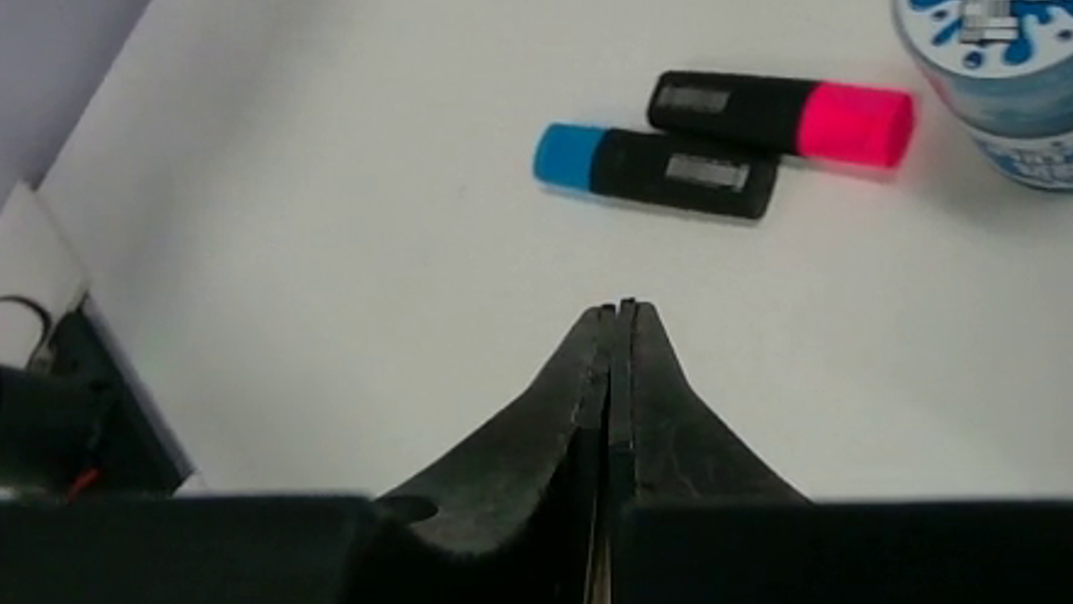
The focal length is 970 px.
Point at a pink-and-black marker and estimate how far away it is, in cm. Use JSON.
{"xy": [813, 120], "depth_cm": 31.5}
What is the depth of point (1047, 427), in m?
0.258
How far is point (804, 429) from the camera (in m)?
0.298
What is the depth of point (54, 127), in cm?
72.9
